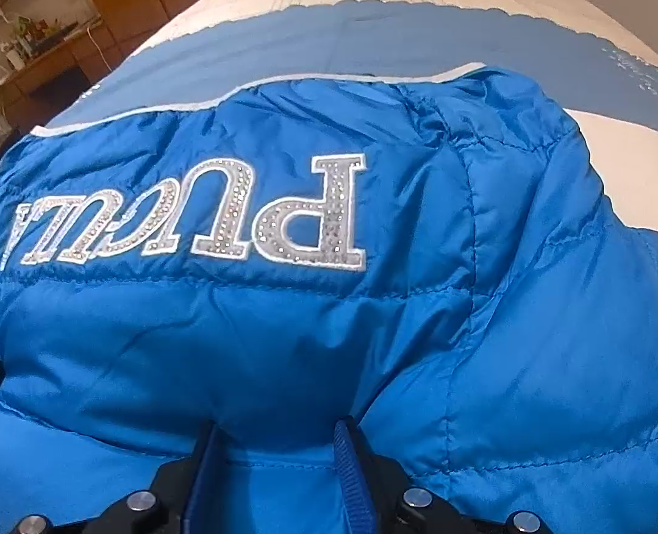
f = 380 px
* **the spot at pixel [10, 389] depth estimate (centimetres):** 14
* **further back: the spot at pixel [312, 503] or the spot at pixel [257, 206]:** spot at pixel [257, 206]
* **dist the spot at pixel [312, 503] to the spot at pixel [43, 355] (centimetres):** 14
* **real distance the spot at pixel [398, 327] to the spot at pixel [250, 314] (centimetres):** 5
